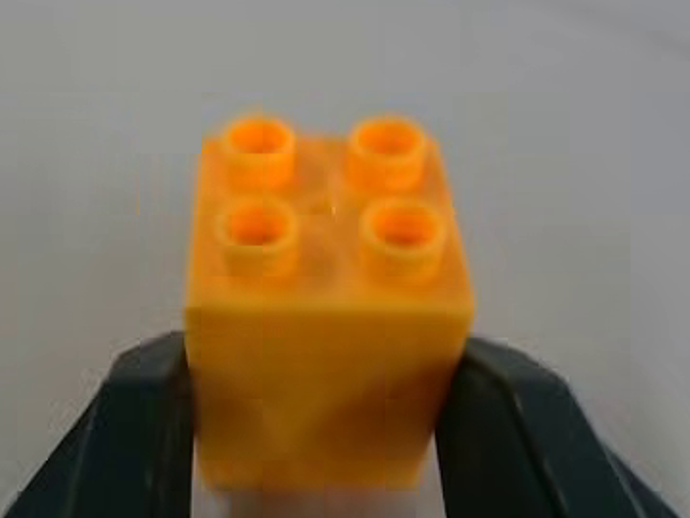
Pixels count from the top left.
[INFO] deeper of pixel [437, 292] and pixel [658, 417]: pixel [658, 417]
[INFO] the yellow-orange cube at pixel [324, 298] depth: 8.0 centimeters
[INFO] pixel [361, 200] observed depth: 9.3 centimeters
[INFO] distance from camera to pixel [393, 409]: 9.2 centimeters
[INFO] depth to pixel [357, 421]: 9.4 centimeters
